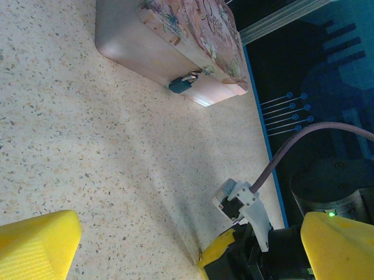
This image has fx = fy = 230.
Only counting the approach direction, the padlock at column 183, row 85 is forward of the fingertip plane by 10.1in.
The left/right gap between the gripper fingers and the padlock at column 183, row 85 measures 0.5in to the left.
